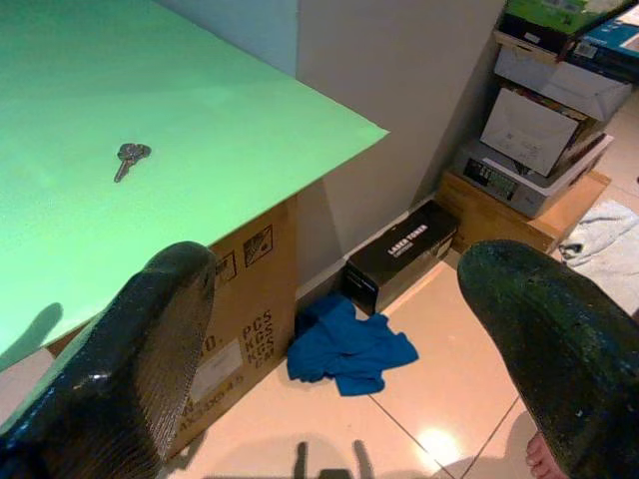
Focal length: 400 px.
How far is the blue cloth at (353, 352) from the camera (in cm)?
85.1
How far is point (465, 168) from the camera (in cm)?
92.9
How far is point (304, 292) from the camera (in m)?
0.83
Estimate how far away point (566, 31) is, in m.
0.69
